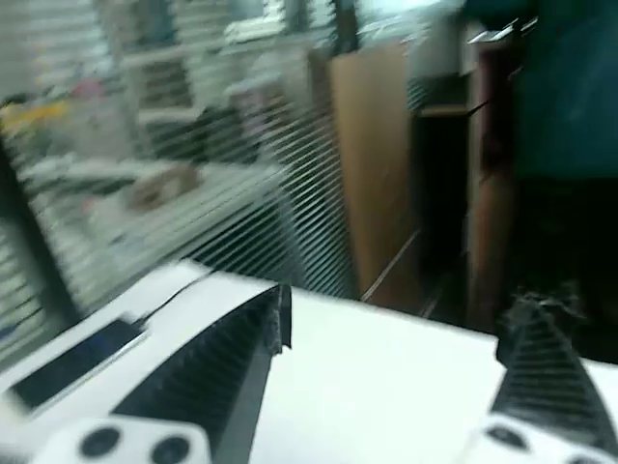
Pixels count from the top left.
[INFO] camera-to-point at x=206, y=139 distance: 90.5 centimeters
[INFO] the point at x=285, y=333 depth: 13.0 centimeters
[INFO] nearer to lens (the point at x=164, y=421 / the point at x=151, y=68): The point at x=164, y=421
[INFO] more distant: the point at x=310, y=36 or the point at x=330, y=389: The point at x=310, y=36
